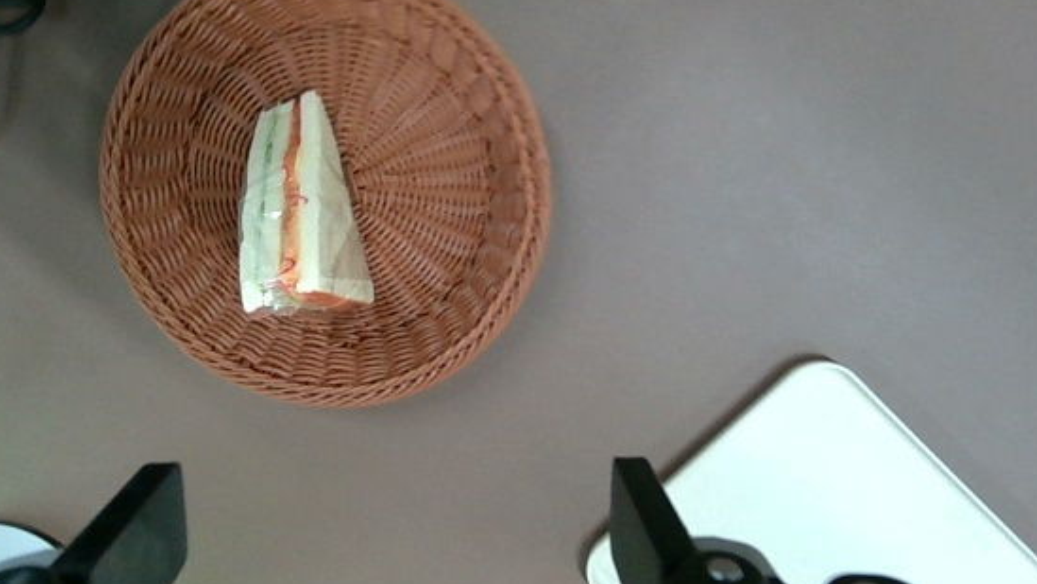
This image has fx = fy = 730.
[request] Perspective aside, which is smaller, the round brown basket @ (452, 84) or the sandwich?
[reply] the sandwich
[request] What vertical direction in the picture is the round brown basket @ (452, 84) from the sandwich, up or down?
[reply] up
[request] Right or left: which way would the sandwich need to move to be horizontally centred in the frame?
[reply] right
